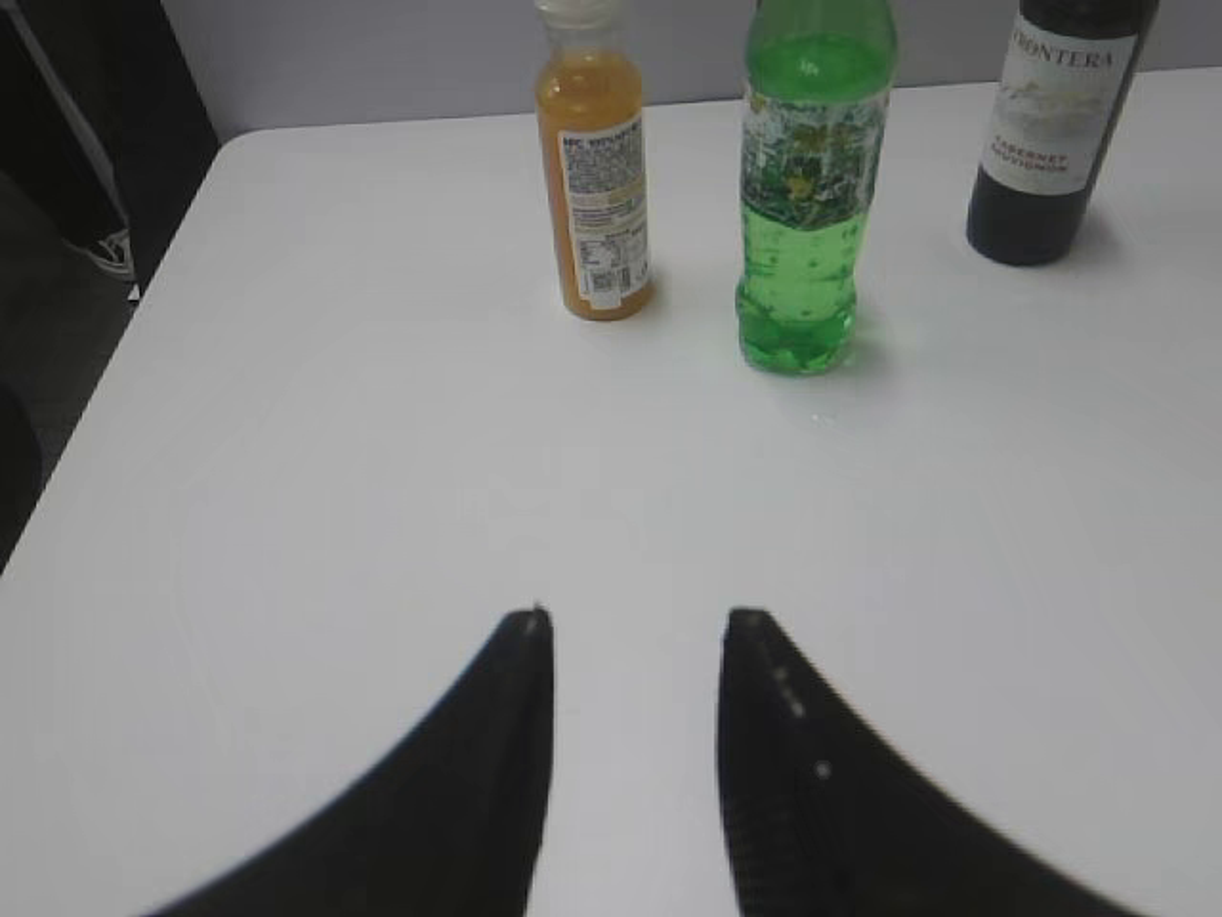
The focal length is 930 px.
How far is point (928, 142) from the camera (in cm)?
61.1
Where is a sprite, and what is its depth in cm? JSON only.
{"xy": [812, 213], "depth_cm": 39.3}
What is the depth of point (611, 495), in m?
0.43
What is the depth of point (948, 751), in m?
0.34
